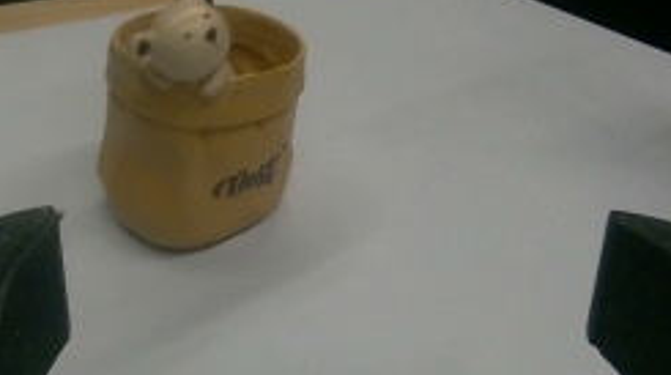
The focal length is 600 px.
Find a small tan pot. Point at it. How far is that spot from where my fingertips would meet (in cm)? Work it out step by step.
Where the fingertips would meet: at (322, 245), depth ≈ 11.4 cm
Small tan pot: at (195, 151), depth ≈ 21.7 cm
Ahead = object depth − fingertip depth = 21.7 − 11.4 = 10.3 cm
Right of the fingertips ≈ -3.7 cm
Down from the fingertips ≈ -2.7 cm
Straight-line distance = √(ahead² + right² + down²) = √(10.3² + (-3.7)² + (-2.7)²) = 11.3 cm
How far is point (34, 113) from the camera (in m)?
0.32
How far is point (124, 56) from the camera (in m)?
0.21
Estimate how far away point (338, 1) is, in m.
0.51
